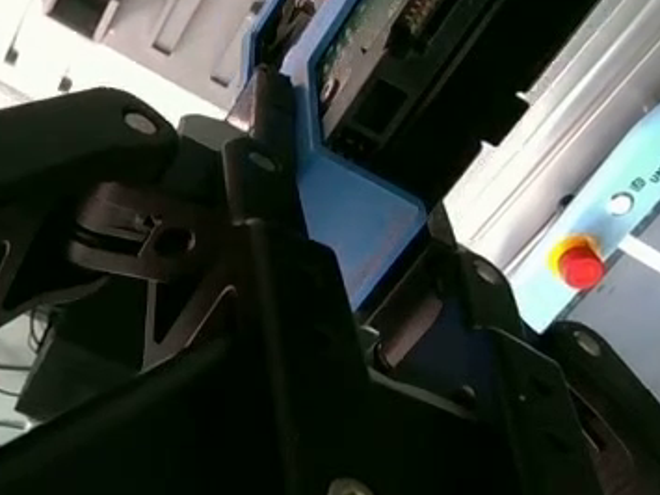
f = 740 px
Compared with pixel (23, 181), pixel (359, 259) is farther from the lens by 5.2 cm.
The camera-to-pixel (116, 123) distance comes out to 10.3 cm.
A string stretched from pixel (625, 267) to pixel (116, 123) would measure 50.6 cm.
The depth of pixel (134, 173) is 10.2 cm.
